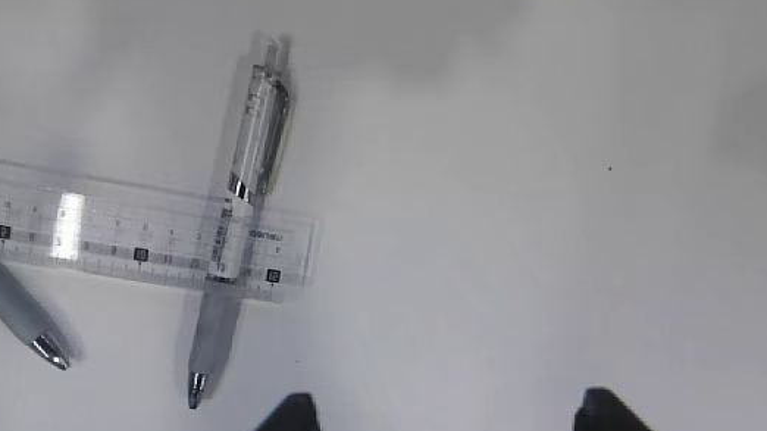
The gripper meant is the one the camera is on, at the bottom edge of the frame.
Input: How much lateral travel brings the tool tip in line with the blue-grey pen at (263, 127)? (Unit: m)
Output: 0.067 meters to the left to line up with the blue-grey pen at (263, 127).
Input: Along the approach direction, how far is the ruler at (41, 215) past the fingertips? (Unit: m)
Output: 0.166 meters.
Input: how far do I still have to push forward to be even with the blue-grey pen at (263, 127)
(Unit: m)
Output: The blue-grey pen at (263, 127) is 0.180 meters ahead.
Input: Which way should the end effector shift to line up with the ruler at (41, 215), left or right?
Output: For the ruler at (41, 215), it's left.
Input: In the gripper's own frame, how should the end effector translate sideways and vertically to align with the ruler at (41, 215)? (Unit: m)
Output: Aligning the claw with the ruler at (41, 215) in the end effector's frame takes 0.152 meters to the left and 0.027 meters down.
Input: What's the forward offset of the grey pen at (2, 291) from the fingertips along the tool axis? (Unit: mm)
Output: 154 millimeters from the fingertips.
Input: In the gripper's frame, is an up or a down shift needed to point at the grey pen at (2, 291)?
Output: In the tool frame, pointing straight at the grey pen at (2, 291) requires the gripper to move down.
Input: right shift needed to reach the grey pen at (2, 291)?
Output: No.
